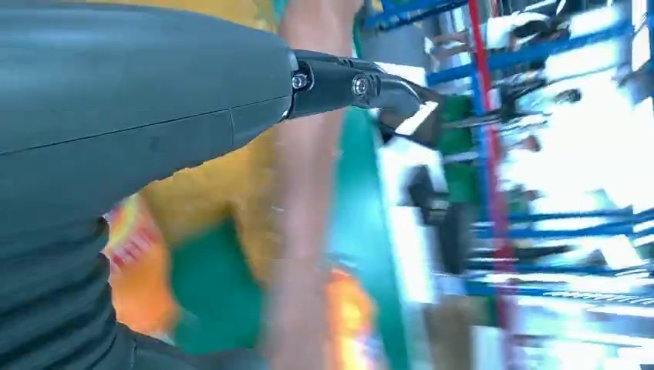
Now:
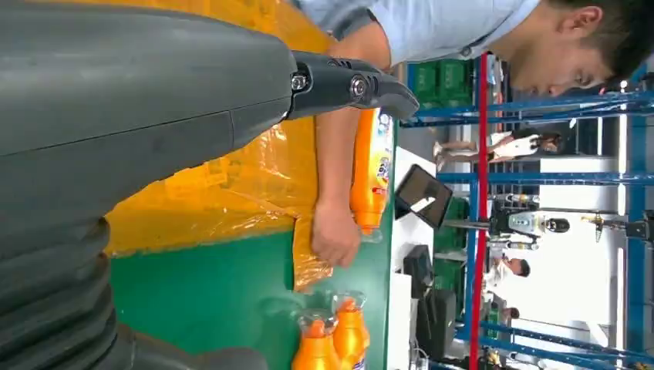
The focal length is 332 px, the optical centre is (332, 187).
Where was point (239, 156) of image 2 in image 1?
hidden
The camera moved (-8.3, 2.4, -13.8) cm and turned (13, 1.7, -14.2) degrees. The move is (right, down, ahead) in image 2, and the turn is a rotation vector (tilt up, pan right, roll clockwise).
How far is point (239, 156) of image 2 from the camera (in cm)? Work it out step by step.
In image 1: hidden, so can't triangulate
Estimated depth ≈ 38.5 cm
